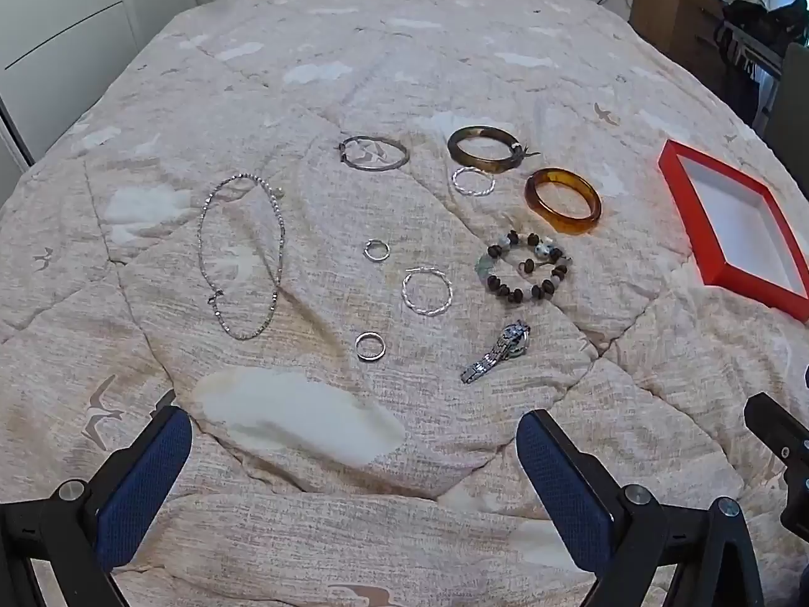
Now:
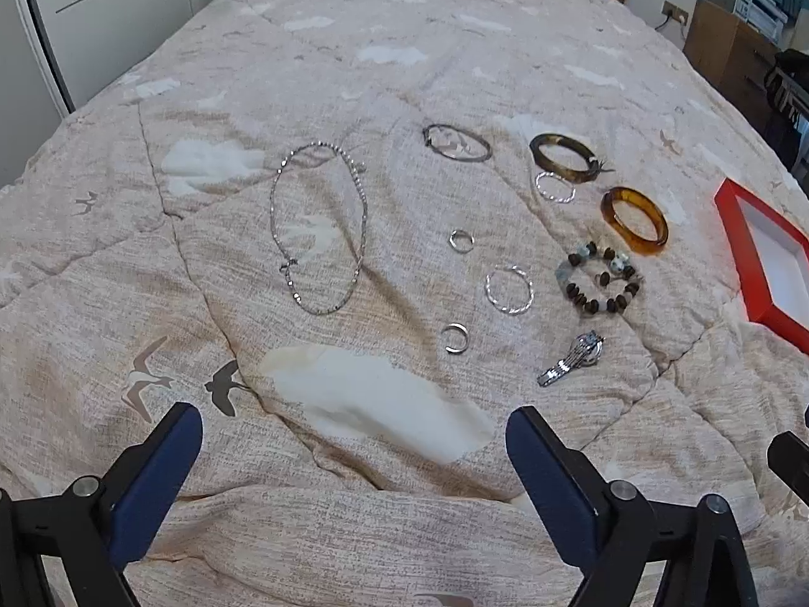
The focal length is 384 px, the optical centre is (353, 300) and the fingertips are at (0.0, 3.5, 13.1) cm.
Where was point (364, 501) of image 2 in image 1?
[281, 502]
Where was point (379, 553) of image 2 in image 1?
[295, 548]
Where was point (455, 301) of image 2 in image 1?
[369, 310]
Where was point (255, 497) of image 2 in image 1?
[190, 505]
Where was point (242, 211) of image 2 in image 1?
[173, 252]
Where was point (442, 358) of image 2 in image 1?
[353, 367]
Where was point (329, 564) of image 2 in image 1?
[251, 559]
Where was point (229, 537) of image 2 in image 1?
[178, 544]
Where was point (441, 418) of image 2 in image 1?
[354, 424]
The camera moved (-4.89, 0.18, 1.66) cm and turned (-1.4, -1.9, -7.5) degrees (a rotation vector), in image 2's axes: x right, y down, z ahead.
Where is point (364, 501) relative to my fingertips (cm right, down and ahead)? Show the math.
In image 1: (281, 502)
Lens distortion: too large to triangulate
Estimated depth: about 15.8 cm
Right of the camera: about 0.5 cm
Down from the camera: about 9.1 cm
From the fingertips = (right, down, depth) - fingertips = (0.5, 9.1, 15.8) - (0.0, 3.5, 13.1) = (0.5, 5.6, 2.7) cm
Between the fingers? no
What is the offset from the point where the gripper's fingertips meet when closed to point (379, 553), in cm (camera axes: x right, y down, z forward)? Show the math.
In image 1: (295, 548)
Lens distortion: too large to triangulate
Estimated depth: about 13.7 cm
Right of the camera: about 1.1 cm
Down from the camera: about 10.7 cm
From the fingertips = (right, down, depth) - fingertips = (1.1, 10.7, 13.7) - (0.0, 3.5, 13.1) = (1.1, 7.2, 0.6) cm
Between the fingers? no
